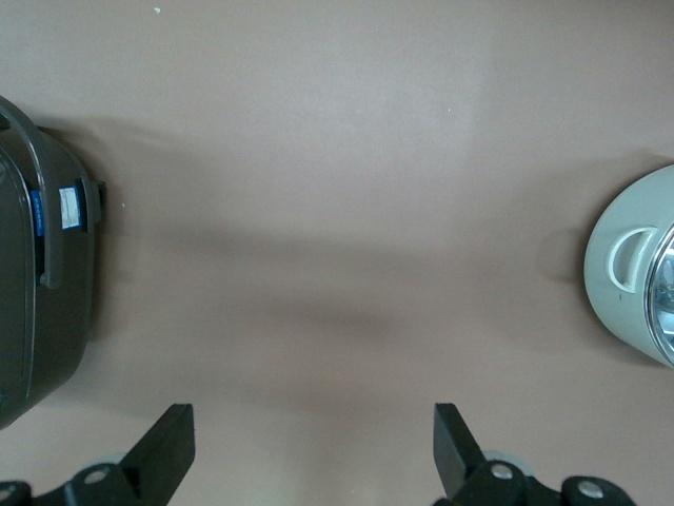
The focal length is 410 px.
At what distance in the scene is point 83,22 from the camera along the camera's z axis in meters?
0.496

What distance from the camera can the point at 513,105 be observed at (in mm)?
505

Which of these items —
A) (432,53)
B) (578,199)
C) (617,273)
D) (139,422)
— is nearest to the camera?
(617,273)

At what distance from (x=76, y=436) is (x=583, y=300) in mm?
774

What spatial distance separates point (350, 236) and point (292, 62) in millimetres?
229

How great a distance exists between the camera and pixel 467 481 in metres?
0.109

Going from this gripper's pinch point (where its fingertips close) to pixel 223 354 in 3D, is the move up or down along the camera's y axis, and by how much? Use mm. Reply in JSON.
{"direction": "down", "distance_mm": 77}

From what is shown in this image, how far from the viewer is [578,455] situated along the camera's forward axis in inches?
23.89

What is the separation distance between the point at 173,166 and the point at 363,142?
0.820 ft

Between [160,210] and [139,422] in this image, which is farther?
[139,422]

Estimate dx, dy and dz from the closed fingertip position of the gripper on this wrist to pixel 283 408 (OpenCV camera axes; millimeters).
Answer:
(-73, 161, 438)

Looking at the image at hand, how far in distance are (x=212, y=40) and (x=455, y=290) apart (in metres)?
0.446

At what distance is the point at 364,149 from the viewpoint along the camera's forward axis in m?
0.521

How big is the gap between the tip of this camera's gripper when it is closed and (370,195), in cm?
39.8

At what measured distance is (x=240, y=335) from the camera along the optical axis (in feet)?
1.900

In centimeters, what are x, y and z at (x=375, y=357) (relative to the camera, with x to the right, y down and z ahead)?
(5.0, 14.3, 58.1)

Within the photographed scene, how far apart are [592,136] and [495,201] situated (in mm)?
142

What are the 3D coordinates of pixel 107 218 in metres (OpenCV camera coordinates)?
(-0.314, -0.053, 0.548)

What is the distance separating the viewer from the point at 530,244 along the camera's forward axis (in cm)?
54.1

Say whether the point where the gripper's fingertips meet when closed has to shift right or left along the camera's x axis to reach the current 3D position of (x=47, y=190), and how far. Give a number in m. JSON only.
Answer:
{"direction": "left", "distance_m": 0.281}

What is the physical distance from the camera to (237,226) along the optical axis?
1.791 ft

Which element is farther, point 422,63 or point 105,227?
point 105,227

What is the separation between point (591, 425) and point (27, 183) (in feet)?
2.541

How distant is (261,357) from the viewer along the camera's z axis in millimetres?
586

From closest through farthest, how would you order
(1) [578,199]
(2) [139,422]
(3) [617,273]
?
(3) [617,273]
(1) [578,199]
(2) [139,422]

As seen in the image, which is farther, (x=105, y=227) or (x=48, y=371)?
(x=105, y=227)

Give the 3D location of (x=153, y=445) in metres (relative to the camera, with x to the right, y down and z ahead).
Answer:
(-0.056, 0.056, 0.120)
